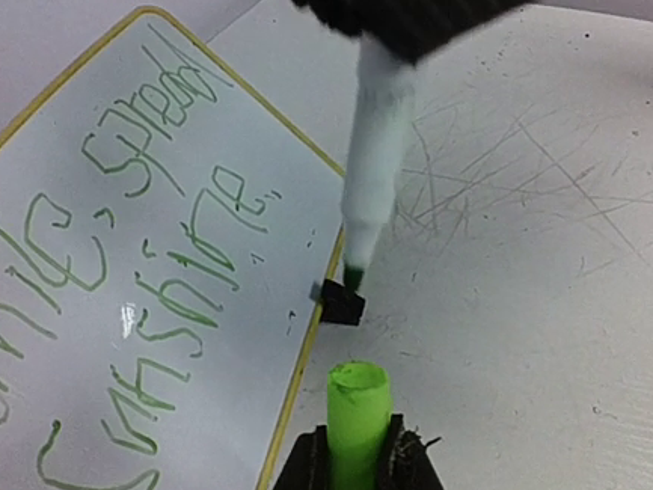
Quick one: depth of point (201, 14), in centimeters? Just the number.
70.8
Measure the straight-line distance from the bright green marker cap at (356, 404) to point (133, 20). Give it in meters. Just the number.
0.300
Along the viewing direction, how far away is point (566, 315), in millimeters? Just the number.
302
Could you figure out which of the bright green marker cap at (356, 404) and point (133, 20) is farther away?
point (133, 20)
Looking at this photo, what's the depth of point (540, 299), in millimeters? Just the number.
316
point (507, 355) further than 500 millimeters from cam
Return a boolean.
false
